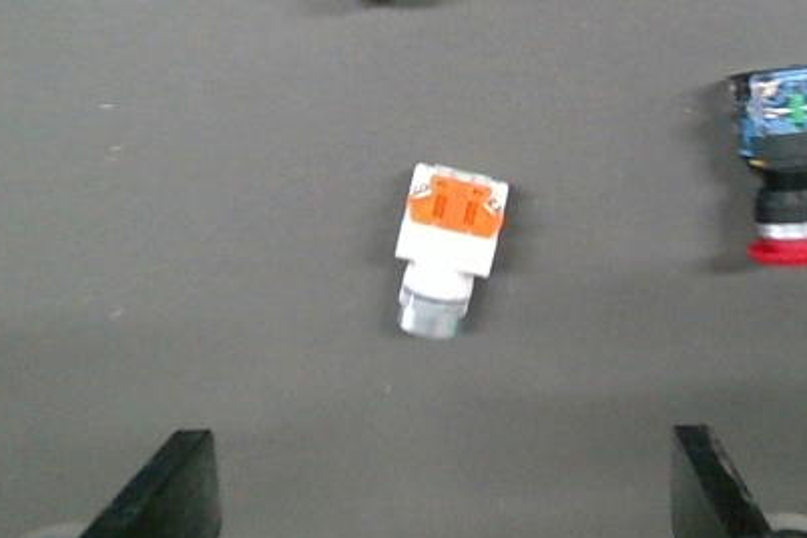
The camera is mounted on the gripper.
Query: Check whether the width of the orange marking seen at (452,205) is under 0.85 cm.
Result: nope
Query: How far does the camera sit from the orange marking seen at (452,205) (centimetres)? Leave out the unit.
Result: 29.0
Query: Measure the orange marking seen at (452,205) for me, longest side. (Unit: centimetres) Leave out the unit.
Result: 3.4
